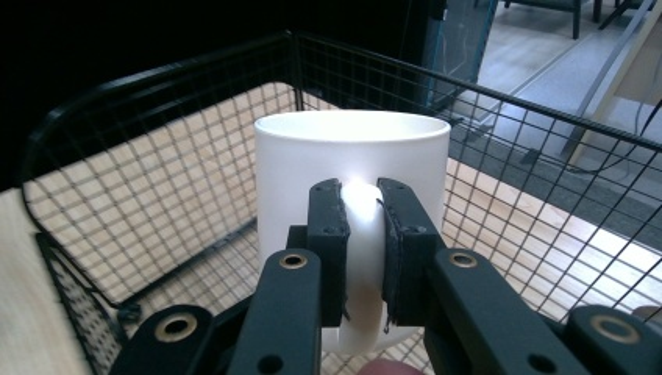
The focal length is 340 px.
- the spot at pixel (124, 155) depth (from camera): 0.429 meters.
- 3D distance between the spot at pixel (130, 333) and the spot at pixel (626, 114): 1.939 meters.
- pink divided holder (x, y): No pink divided holder in this image.
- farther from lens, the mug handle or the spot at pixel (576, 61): The spot at pixel (576, 61).
